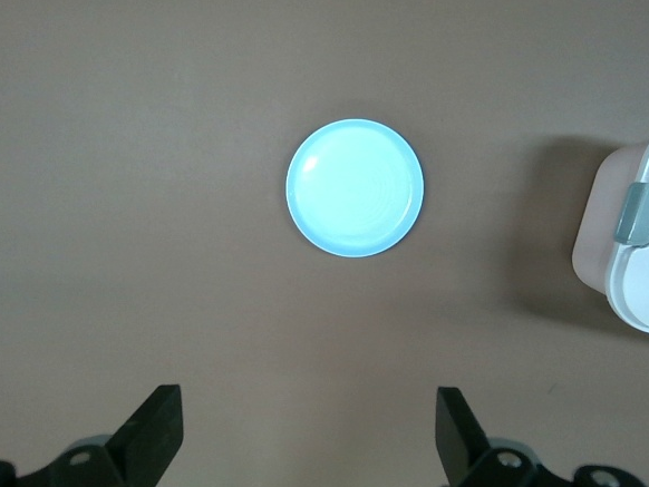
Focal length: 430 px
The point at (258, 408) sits 65.7 cm from the camera.
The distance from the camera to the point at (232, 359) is 64.9 cm.
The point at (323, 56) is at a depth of 58.4 cm.
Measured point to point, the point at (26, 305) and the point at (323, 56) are 57.3 cm apart.
